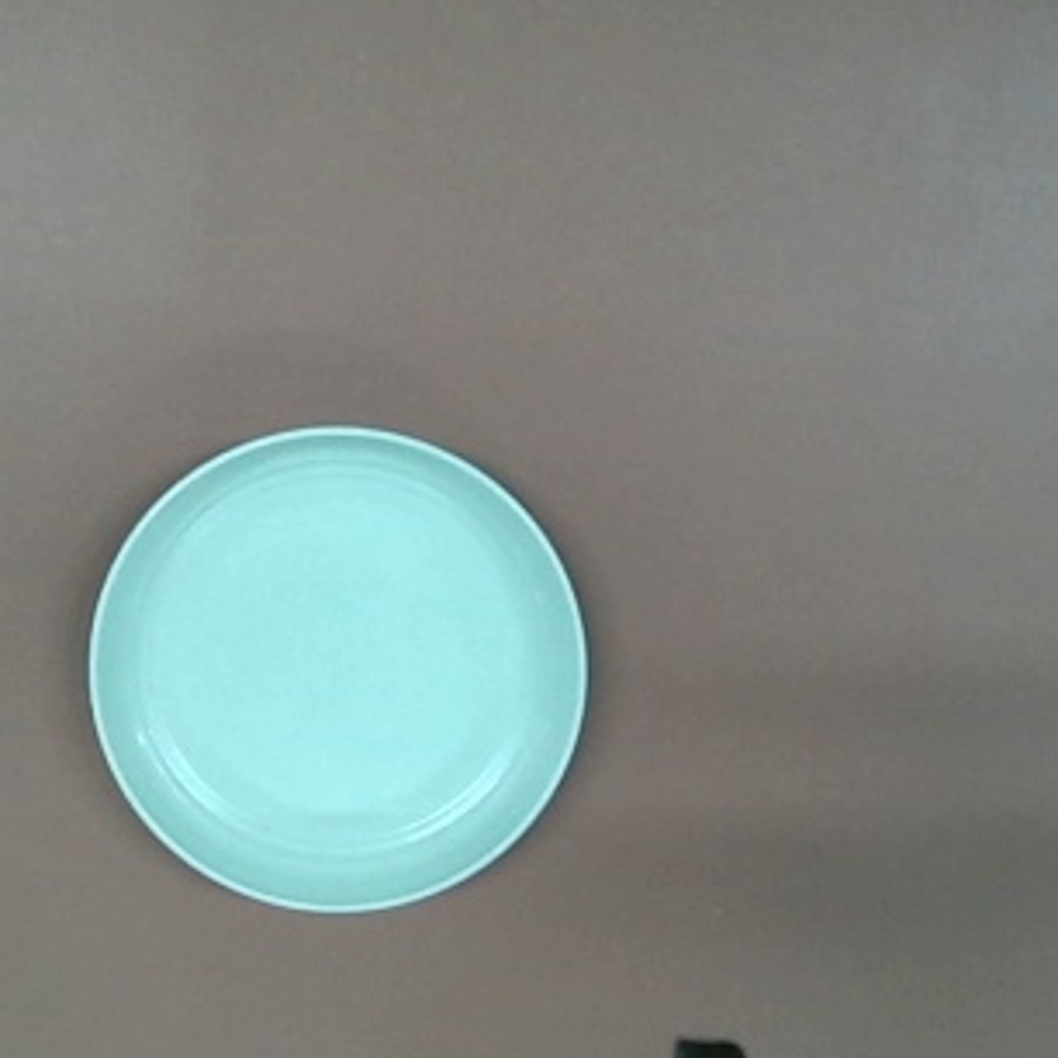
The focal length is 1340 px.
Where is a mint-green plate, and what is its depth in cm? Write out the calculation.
Pixel: (337, 620)
Opposite edges: (91, 670), (586, 670)
Span in pixels = 586 - 91 = 495 px
Physical span ≈ 19.9 cm
Depth = focal length * physical span / span in pixels = 1340 * 19.9 / 495 = 53.9 cm
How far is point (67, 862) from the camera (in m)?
0.58
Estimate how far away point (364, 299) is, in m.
0.54
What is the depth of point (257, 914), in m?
0.58
